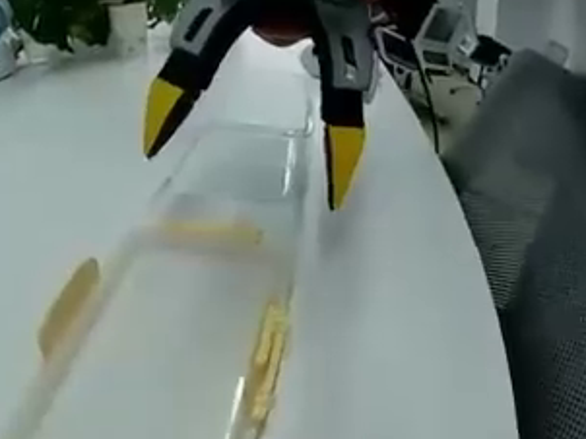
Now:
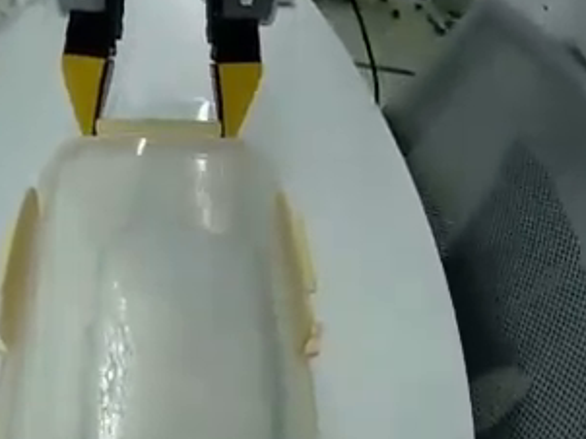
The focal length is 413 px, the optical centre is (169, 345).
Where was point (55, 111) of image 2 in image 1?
hidden
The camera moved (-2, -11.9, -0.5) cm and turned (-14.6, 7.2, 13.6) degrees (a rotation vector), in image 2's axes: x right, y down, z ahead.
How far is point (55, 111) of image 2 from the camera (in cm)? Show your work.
In image 1: hidden, so can't triangulate
Depth ≈ 34.3 cm
